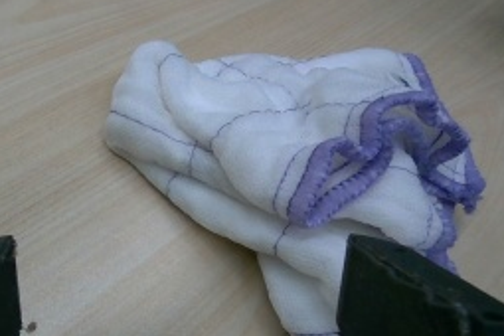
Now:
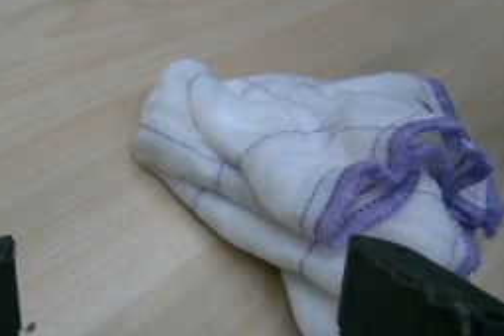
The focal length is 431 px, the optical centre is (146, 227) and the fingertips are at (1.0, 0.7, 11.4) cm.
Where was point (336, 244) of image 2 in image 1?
[310, 224]
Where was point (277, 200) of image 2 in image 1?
[249, 182]
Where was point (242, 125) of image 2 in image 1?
[213, 107]
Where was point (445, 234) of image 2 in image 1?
[421, 210]
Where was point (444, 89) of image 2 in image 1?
[421, 63]
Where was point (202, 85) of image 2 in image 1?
[172, 68]
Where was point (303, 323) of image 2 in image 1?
[279, 306]
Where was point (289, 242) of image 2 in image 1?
[263, 224]
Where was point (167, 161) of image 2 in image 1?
[138, 146]
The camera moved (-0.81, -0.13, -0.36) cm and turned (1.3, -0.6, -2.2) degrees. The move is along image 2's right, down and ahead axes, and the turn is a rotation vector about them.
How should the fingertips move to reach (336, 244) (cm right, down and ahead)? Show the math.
Match in image 1: (310, 224)
Lens distortion: small
With the camera's turn undone = (310, 224) rotated by (-1.3, 0.6, 2.2) degrees = (315, 240)
Disparity in x = 315 - 336 = -21 px
Pixels from centre = 315 - 146 = 169 px
Depth = (focal length * move right - pixels from centre * move ahead) / disparity = (431 * (-0.81) - 169 * (-0.36)) / (-21) = (-349.11 - (-60.84)) / (-21) = -288.27 / (-21) = 13.7 cm
Right of the camera = (x - centre x) * depth / focal length = (336 - 146) * 13.7 / 431 = 6.0 cm
Down from the camera = (y - centre y) * depth / focal length = (244 - 227) * 13.7 / 431 = 0.5 cm
Offset = (right, down, depth) - fingertips = (6.0, 0.5, 13.7) - (1.0, 0.7, 11.4) = (5.0, -0.2, 2.3) cm
Between the fingers? no
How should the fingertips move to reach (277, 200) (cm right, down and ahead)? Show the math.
Match in image 1: (249, 182)
Lens distortion: small
With the camera's turn undone = (249, 182) rotated by (-1.3, 0.6, 2.2) degrees = (255, 196)
Disparity in x = 255 - 277 = -22 px
Pixels from centre = 255 - 146 = 109 px
Depth = (focal length * move right - pixels from centre * move ahead) / disparity = (431 * (-0.81) - 109 * (-0.36)) / (-22) = (-349.11 - (-39.24)) / (-22) = -309.87 / (-22) = 14.1 cm
Right of the camera = (x - centre x) * depth / focal length = (277 - 146) * 14.1 / 431 = 4.3 cm
Down from the camera = (y - centre y) * depth / focal length = (200 - 227) * 14.1 / 431 = -0.9 cm
Offset = (right, down, depth) - fingertips = (4.3, -0.9, 14.1) - (1.0, 0.7, 11.4) = (3.3, -1.6, 2.7) cm
Between the fingers? no
